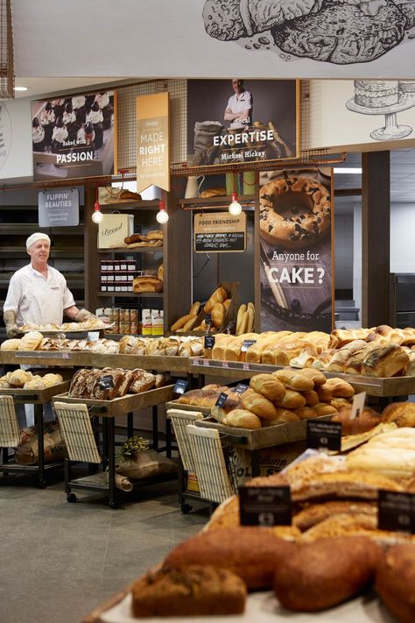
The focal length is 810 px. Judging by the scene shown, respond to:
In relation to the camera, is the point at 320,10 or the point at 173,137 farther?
the point at 173,137

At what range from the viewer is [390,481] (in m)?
2.05

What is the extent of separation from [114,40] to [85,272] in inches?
232

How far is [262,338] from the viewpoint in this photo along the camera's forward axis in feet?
18.5

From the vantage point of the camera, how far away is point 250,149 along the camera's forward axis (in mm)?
7156

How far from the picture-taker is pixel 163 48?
3.06m

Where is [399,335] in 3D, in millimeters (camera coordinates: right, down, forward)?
(1190, 146, 5020)

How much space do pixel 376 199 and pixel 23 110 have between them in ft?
13.4

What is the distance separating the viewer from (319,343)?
540cm

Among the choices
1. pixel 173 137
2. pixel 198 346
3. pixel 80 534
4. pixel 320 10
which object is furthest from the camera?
pixel 173 137

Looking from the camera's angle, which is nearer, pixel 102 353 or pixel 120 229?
pixel 102 353

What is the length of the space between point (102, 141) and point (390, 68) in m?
5.47

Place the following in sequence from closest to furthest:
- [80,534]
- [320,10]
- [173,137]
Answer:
[320,10], [80,534], [173,137]

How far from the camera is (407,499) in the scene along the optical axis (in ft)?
5.55

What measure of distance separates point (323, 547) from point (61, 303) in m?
6.54

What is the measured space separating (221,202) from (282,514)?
649 cm

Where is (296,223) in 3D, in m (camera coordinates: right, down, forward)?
(0.80, -0.79, 7.31)

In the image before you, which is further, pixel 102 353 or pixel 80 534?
pixel 102 353

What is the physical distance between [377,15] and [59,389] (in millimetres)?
4030

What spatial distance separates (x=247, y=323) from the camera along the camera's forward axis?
25.5 feet

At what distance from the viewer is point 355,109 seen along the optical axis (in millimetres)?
6672

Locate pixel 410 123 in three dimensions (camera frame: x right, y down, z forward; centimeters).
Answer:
(160, -149, 640)

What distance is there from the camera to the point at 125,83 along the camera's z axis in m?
8.12
